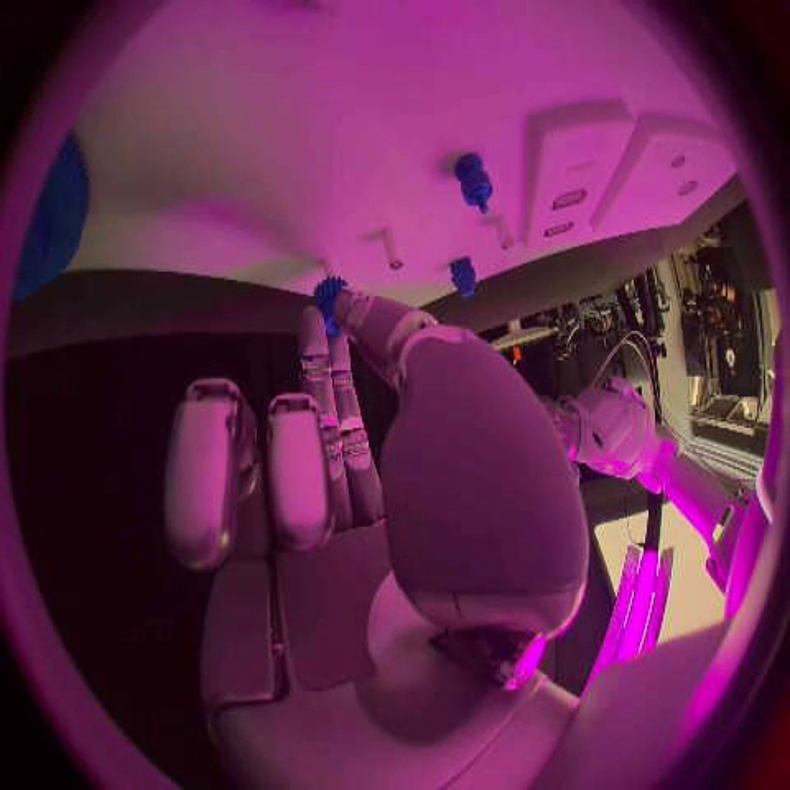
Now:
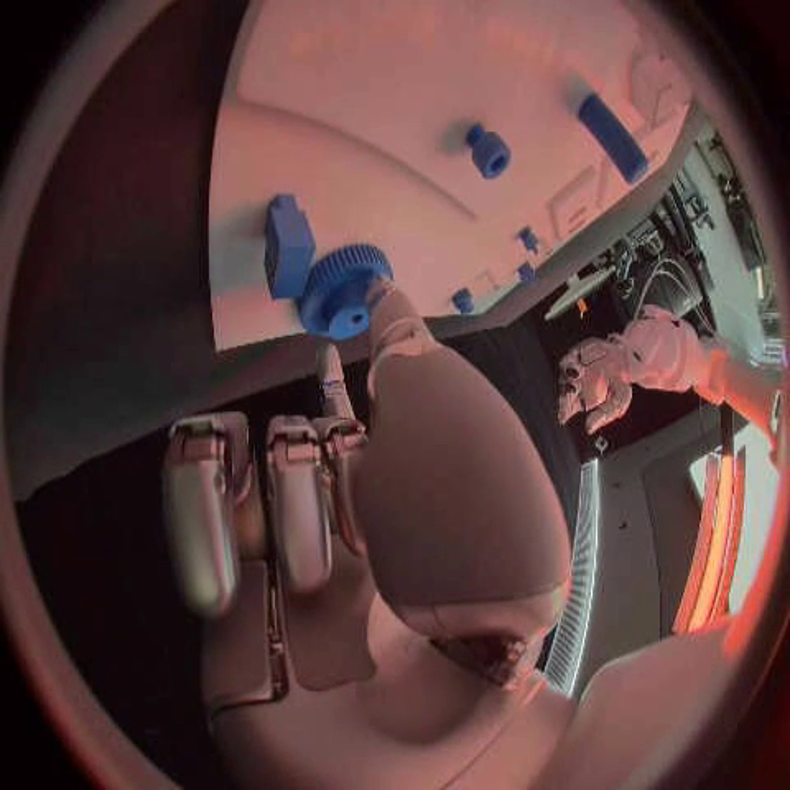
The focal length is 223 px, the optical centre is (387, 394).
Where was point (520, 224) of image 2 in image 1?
[460, 130]
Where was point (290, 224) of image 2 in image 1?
moved
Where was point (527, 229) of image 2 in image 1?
[475, 160]
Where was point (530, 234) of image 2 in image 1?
[480, 171]
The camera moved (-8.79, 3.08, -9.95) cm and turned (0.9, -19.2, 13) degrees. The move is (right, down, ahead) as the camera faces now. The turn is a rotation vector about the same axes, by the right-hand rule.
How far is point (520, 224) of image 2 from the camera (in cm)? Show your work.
Match in image 1: (460, 130)
Lens distortion: too large to triangulate
Estimated depth ≈ 15.1 cm
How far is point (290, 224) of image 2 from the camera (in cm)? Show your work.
Match in image 1: it moved, so can't triangulate
Estimated depth ≈ 5.8 cm
